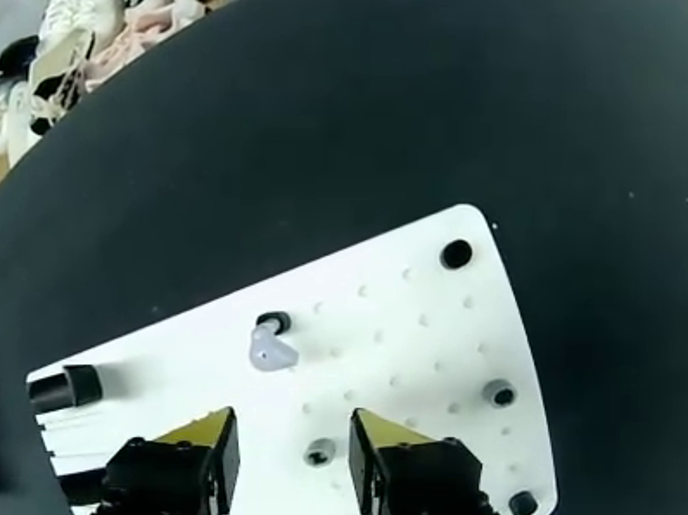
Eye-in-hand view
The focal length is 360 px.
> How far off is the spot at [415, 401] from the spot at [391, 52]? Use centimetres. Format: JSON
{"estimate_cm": 17}
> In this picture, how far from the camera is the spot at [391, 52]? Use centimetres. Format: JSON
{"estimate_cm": 17}
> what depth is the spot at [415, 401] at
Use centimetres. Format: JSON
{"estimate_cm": 14}
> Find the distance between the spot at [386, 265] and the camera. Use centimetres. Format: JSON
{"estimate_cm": 15}
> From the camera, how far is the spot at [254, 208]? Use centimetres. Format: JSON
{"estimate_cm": 17}
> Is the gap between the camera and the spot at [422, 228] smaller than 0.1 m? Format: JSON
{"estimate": false}
